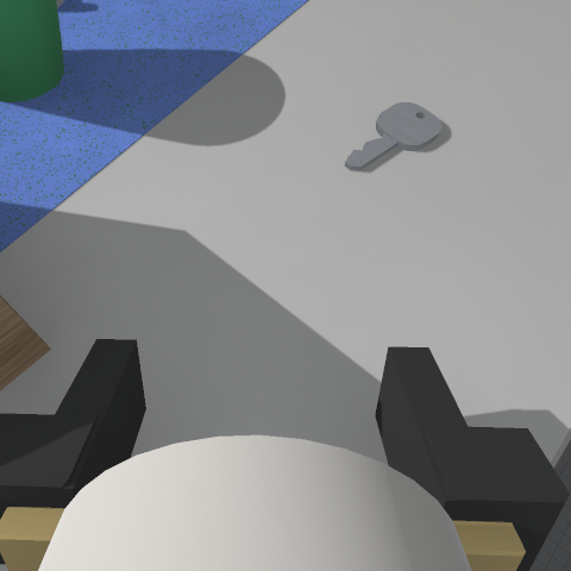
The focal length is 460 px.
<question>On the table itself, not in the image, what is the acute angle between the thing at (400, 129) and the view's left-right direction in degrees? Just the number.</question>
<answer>41</answer>
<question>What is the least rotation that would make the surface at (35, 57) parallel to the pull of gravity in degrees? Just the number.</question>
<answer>14</answer>
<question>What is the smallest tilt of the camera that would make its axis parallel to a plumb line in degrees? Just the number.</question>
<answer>31</answer>
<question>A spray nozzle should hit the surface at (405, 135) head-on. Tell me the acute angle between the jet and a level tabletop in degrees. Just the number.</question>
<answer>90</answer>
